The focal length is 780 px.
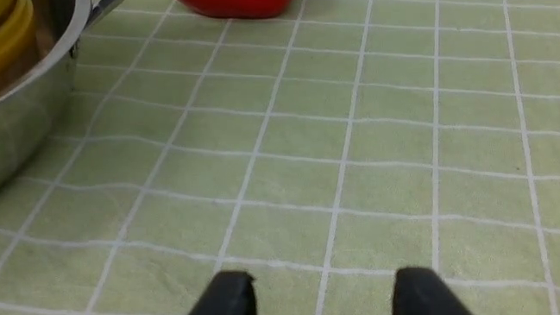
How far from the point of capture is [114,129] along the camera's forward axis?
1.329 feet

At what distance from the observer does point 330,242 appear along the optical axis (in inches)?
13.03

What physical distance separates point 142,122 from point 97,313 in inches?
5.13

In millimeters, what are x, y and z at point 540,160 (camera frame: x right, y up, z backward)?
(123, -2, -367)

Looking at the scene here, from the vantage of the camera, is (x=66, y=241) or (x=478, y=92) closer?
(x=66, y=241)

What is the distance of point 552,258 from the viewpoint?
0.32 metres

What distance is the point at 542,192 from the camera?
0.35m

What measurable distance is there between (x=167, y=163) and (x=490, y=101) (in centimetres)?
17.1

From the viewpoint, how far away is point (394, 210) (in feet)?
1.13

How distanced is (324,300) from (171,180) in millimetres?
103

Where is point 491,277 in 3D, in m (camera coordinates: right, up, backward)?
(0.028, -0.016, -0.104)

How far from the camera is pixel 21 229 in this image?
13.58 inches

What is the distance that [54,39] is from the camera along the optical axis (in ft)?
1.28

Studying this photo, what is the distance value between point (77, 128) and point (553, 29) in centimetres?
28.3

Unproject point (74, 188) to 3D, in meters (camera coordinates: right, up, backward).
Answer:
(-0.095, -0.014, -0.367)

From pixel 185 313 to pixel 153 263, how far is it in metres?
0.03

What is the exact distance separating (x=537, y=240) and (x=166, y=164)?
0.17 metres

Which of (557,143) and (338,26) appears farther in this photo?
(338,26)

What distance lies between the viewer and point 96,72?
45.3 cm

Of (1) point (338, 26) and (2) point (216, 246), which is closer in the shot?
(2) point (216, 246)

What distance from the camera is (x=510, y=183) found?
0.35 m
